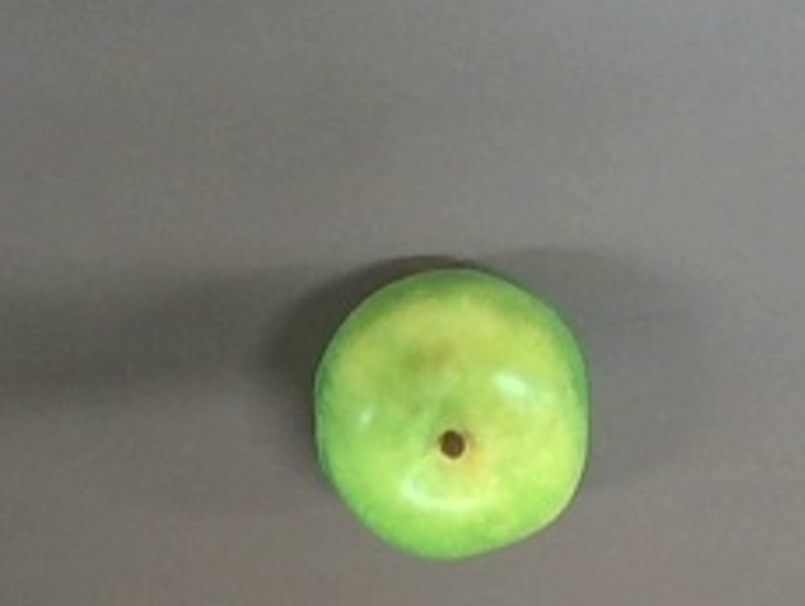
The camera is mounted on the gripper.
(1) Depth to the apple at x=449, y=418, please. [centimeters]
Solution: 36.8cm.
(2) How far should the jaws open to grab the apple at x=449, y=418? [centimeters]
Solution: 7.7cm.
